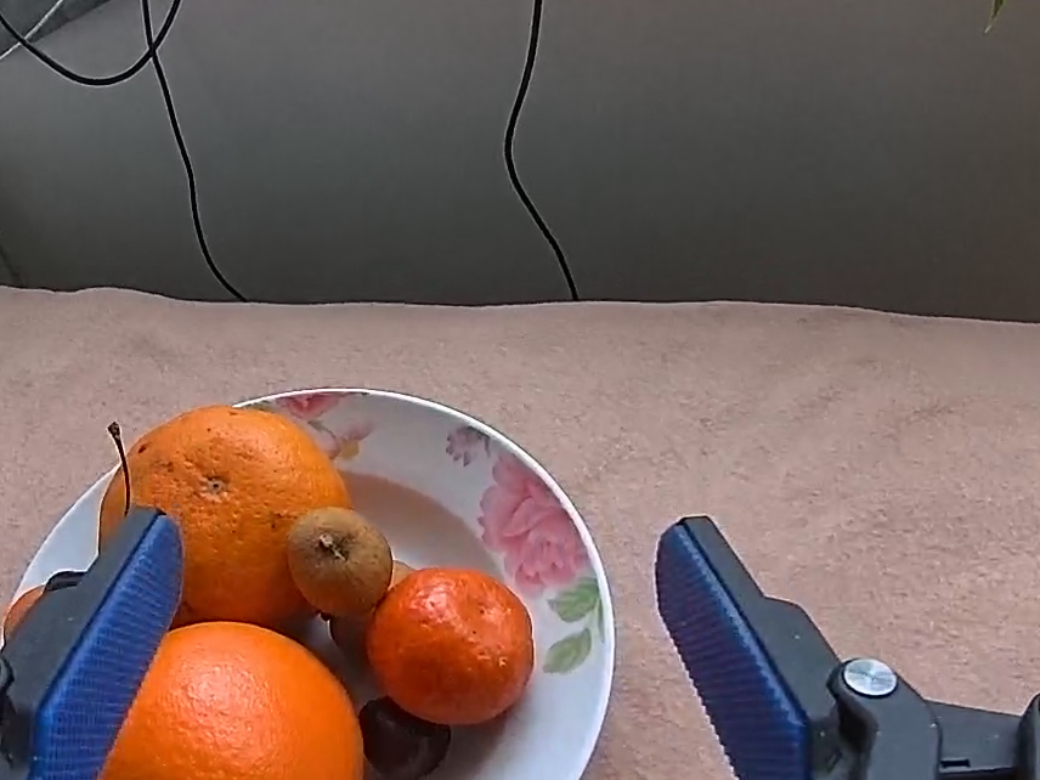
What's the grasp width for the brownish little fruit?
Approximately 2.9 centimeters.
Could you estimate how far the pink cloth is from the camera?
It's about 21.6 centimeters away.
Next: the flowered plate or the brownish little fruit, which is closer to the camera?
Looks like the brownish little fruit.
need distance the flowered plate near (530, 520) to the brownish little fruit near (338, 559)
6.2 centimeters
